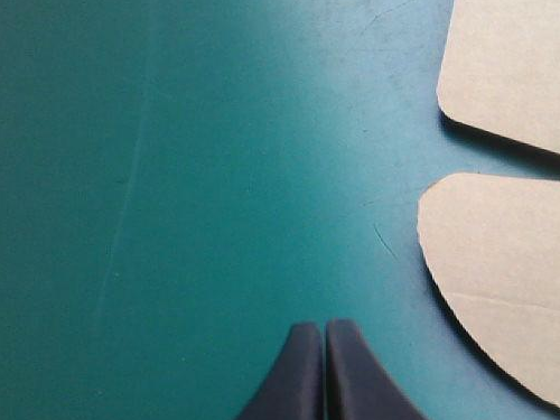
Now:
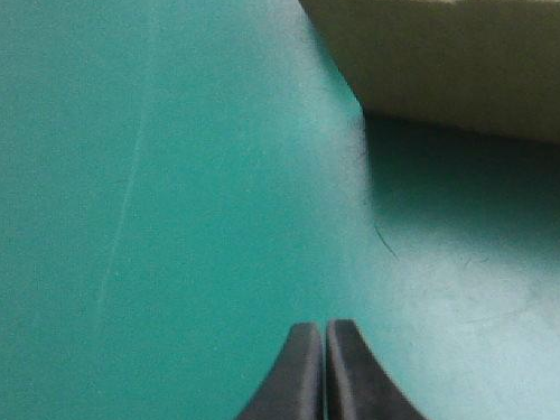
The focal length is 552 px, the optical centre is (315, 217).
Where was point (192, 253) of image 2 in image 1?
[191, 253]
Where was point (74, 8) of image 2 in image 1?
[76, 9]
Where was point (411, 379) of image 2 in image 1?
[410, 379]
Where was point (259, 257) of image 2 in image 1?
[258, 256]
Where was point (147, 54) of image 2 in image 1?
[148, 55]
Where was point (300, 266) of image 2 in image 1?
[300, 265]
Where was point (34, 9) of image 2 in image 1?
[36, 11]
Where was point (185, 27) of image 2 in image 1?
[186, 28]
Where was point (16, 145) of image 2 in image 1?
[17, 145]
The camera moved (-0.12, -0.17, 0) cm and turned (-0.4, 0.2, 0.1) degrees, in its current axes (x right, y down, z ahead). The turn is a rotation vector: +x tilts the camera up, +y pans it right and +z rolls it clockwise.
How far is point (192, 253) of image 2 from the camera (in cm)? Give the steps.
Same point in image 1: (191, 253)
Lens distortion: small
Without the rotation = (191, 253) rotated by (0.4, -0.2, -0.1) degrees = (189, 249)
Parallax in y = 249 − 253 = -4 px, too small to triangulate
Estimated depth ≈ 27.8 cm
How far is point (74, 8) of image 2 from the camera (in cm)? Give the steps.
Same point in image 1: (76, 9)
Lens distortion: small
Without the rotation = (76, 9) rotated by (0.4, -0.2, -0.1) degrees = (73, 5)
Parallax in y = 5 − 8 = -3 px, too small to triangulate
Estimated depth ≈ 38.4 cm
